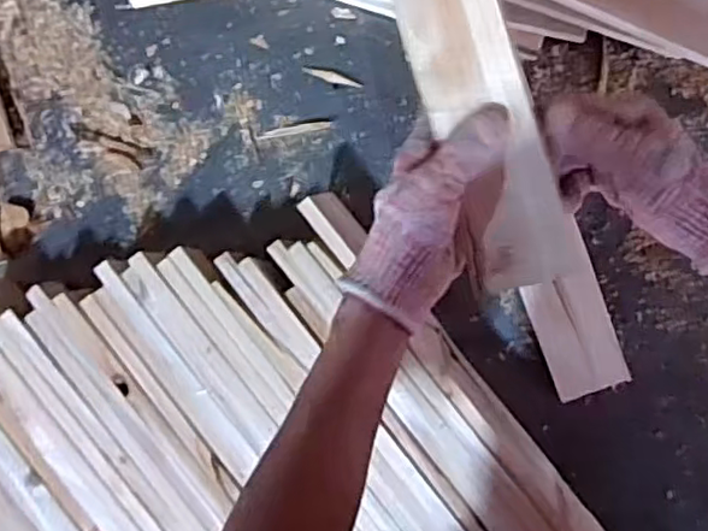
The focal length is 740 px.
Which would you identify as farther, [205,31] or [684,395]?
[205,31]

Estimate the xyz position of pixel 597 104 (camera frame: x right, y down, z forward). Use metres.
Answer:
(0.158, -0.104, 0.456)

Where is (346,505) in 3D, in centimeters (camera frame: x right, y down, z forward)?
(-0.2, 14.1, 46.0)

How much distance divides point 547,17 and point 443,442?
38.0 cm

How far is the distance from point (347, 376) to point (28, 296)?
374 millimetres

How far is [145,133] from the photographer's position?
2.469 feet

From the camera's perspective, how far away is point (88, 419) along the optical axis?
69.5cm

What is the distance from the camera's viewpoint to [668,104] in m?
0.662

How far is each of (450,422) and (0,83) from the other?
55.0 cm

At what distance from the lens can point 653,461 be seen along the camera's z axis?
673 mm

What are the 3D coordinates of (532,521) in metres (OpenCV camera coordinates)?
(0.152, 0.212, 0.625)

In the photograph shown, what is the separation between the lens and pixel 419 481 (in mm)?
638

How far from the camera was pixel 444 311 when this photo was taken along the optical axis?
0.699 m

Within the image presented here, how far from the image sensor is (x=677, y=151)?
1.415 feet

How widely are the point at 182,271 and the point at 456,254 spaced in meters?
0.278

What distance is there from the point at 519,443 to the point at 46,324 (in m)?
0.429

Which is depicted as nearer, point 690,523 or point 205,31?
point 690,523

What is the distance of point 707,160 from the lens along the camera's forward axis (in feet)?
2.154

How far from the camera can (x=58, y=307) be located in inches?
27.50

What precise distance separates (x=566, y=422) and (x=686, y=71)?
34.7 centimetres
